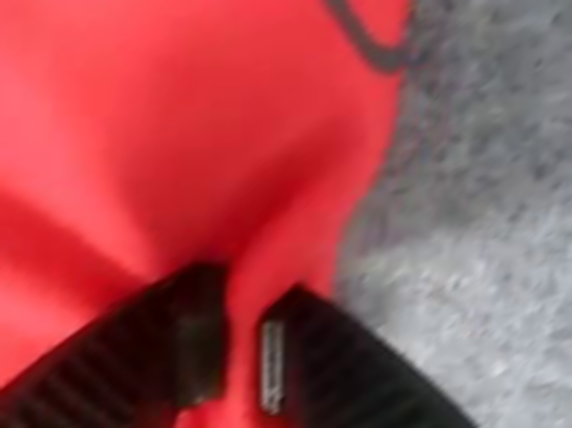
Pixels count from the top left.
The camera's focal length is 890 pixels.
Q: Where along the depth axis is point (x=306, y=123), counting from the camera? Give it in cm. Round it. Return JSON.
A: {"value_cm": 11}
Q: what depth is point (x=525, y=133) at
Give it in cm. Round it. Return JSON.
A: {"value_cm": 12}
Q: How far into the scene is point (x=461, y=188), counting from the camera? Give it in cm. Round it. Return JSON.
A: {"value_cm": 13}
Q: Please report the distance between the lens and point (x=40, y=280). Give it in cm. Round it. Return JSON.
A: {"value_cm": 13}
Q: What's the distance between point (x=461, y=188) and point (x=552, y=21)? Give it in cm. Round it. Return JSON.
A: {"value_cm": 3}
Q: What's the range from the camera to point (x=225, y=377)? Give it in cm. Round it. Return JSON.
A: {"value_cm": 13}
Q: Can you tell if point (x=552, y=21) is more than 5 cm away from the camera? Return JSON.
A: {"value": true}
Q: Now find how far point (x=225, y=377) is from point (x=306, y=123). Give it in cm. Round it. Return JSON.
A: {"value_cm": 4}
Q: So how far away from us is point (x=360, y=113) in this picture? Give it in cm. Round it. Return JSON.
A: {"value_cm": 11}
